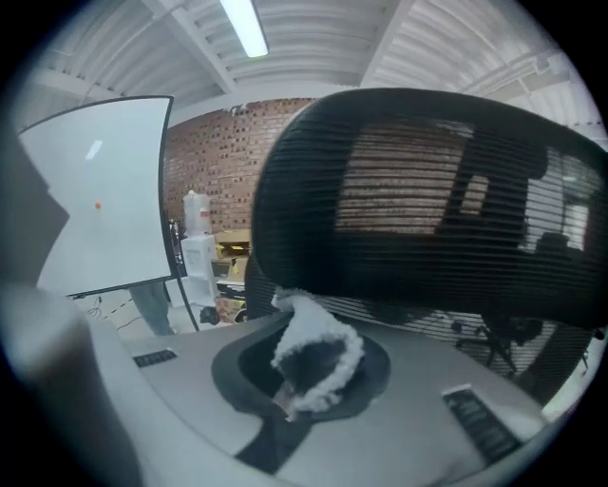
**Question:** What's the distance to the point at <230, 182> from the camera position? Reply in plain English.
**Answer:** It's roughly 1.46m from the lens.

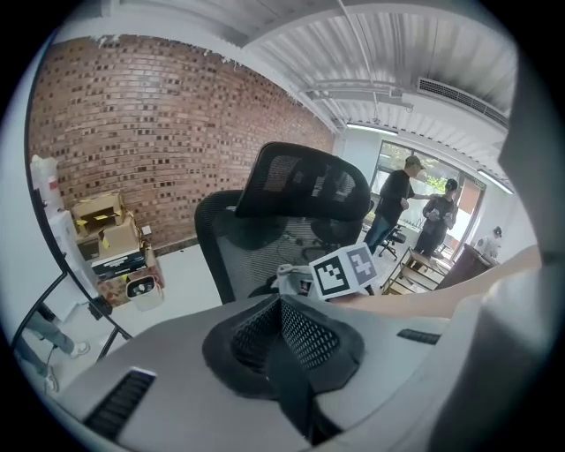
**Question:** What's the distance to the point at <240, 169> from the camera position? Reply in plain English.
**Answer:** It's roughly 1.74m from the lens.

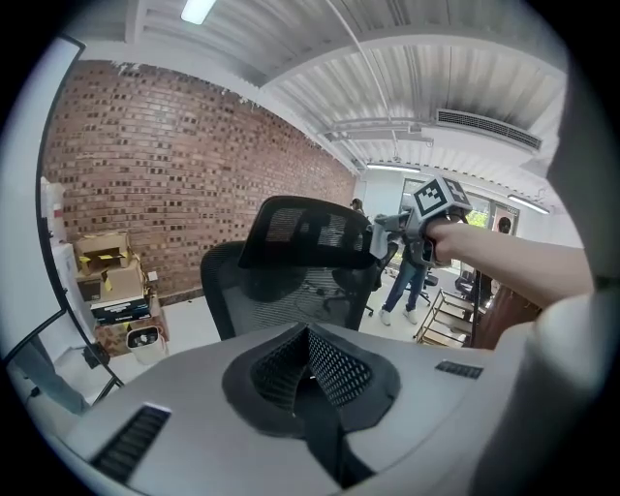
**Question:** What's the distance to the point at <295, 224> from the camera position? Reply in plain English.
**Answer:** It's roughly 0.31m from the lens.

